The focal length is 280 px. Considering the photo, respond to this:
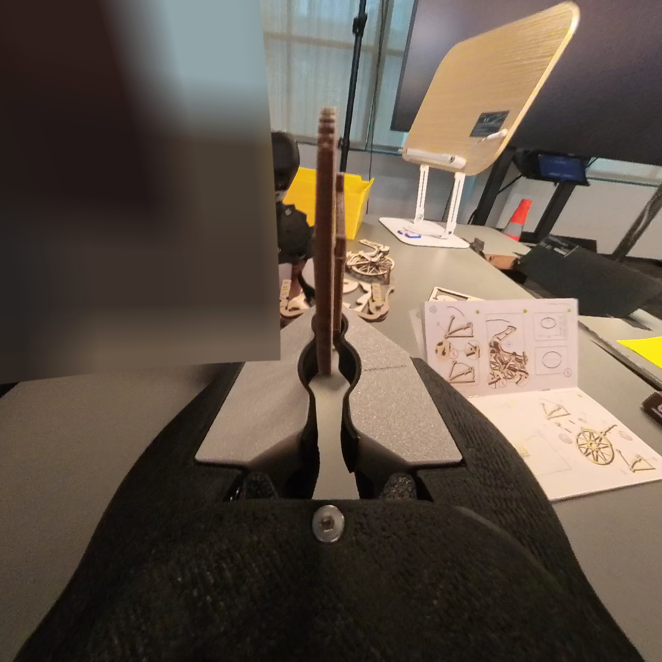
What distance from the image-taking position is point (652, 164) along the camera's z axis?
55.30 inches

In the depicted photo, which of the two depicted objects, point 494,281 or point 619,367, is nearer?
point 619,367

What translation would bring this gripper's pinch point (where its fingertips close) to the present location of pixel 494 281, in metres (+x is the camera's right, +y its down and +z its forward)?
(0.286, -0.073, 0.333)

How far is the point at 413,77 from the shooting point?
4.072ft

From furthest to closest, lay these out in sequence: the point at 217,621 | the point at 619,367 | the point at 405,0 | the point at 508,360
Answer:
the point at 405,0 → the point at 619,367 → the point at 508,360 → the point at 217,621

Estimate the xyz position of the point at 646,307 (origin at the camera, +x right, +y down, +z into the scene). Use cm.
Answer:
(249.6, -18.4, 219.8)

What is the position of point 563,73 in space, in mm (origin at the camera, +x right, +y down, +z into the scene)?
(1017, -1124, 1213)

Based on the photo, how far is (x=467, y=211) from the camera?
2.612 meters

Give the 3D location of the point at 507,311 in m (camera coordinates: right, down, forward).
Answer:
(0.165, -0.019, 0.260)

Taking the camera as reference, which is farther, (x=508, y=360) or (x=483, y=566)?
(x=508, y=360)

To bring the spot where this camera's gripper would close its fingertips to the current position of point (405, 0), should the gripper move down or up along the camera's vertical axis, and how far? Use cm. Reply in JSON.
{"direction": "up", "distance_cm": 251.7}

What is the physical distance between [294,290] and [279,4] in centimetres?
310.2

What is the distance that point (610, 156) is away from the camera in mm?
1384

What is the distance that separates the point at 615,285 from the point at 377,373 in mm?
576

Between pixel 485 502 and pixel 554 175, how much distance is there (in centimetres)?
185.9

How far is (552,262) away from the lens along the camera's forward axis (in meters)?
0.558

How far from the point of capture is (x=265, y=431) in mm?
71

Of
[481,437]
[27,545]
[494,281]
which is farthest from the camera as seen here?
[494,281]

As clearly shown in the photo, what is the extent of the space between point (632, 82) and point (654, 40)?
13.4 centimetres

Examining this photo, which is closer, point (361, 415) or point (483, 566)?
point (483, 566)

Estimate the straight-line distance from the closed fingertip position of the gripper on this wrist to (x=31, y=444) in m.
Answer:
0.210

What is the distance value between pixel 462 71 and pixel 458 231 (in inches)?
13.16

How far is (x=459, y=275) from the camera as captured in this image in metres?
0.492

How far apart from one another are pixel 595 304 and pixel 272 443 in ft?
1.962

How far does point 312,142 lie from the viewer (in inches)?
101.99

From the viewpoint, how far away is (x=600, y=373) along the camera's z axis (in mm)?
301

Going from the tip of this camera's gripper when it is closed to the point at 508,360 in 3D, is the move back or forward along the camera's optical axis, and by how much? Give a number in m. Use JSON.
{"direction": "forward", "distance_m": 0.105}
